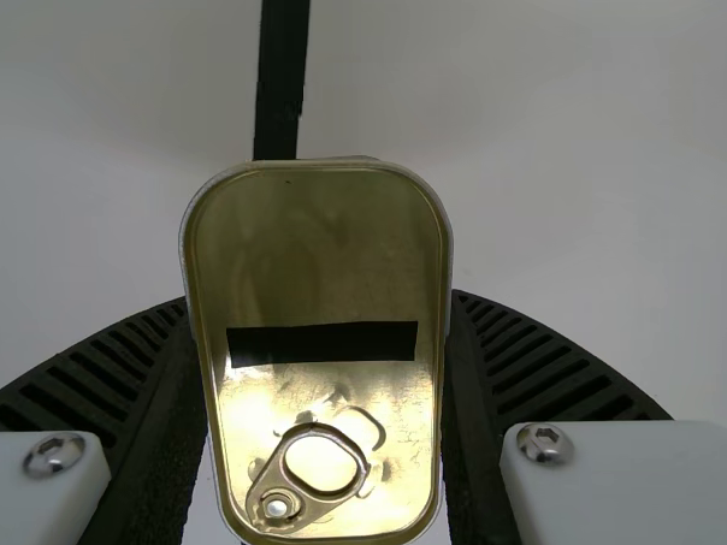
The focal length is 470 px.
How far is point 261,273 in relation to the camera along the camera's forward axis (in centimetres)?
9.6

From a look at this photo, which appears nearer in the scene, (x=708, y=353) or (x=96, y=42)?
(x=96, y=42)

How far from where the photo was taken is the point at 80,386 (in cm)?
8.2

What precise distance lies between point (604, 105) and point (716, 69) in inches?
2.17

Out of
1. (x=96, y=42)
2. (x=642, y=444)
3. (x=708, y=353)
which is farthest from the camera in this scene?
(x=708, y=353)

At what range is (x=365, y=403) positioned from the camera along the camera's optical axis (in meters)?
0.10

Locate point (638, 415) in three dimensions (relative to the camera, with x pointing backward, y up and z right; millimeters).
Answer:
(-74, -23, 43)

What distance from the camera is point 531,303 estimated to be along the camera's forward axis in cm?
22.8

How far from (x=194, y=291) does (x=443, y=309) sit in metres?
0.05

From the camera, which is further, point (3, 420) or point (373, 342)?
point (373, 342)

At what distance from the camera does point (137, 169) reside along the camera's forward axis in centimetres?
20.1

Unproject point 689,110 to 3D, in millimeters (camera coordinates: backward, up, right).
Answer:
(-218, 76, 151)

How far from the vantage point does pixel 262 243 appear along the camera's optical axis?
0.310 feet

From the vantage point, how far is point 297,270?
0.10 metres

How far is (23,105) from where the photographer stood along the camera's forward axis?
19.2 centimetres

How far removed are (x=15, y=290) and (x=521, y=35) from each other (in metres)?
0.25

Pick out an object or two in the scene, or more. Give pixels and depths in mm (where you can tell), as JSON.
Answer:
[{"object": "SPAM tin", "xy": [326, 262], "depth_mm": 96}, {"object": "pull ring", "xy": [278, 505]}]

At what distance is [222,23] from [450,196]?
0.12 m
